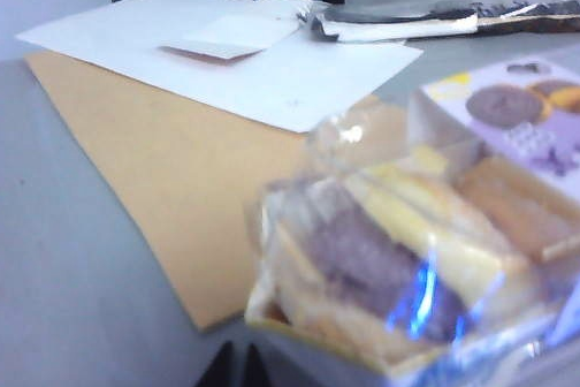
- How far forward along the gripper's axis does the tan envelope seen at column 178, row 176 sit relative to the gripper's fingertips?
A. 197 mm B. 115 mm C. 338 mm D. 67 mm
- B
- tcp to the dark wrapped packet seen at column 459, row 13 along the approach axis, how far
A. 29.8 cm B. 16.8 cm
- A
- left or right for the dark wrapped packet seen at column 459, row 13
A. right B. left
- A
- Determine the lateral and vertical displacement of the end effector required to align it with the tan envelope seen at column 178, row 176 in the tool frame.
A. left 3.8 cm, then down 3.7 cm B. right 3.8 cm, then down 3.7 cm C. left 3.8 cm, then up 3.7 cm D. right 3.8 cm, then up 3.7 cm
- A
